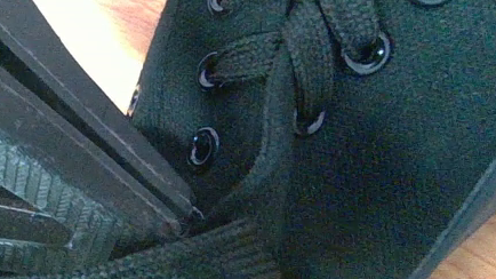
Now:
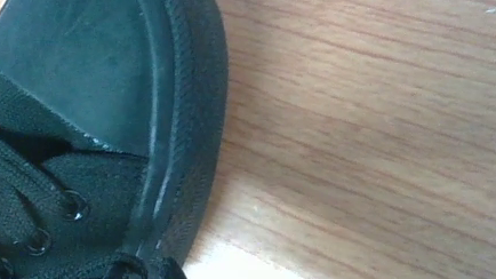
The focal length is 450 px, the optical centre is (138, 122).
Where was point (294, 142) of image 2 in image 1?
out of view
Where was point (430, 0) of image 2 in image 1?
out of view
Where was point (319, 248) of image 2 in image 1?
out of view
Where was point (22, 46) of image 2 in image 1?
out of view
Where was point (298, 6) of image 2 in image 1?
out of view
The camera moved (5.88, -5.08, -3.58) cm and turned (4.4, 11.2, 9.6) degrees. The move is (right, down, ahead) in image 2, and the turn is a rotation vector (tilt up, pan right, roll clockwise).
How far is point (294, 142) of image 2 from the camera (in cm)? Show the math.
Same point in image 1: out of view, so can't triangulate
Depth by eye ≈ 13.1 cm
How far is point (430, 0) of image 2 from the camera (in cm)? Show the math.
Same point in image 1: out of view, so can't triangulate
Depth by eye ≈ 11.7 cm
